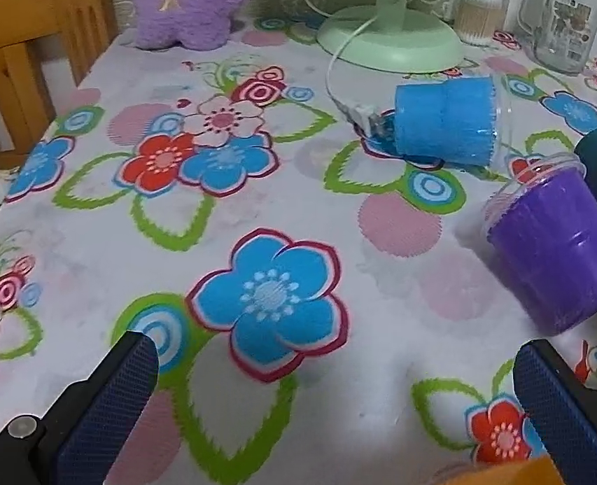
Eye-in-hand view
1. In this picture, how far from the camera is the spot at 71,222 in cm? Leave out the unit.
26.9
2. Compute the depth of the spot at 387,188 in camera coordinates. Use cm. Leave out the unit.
29.0
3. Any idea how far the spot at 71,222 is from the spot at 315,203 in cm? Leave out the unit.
17.1
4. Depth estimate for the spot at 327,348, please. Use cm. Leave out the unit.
21.2
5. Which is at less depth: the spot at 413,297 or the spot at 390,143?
spot at 413,297
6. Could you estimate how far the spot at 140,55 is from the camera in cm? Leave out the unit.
44.6
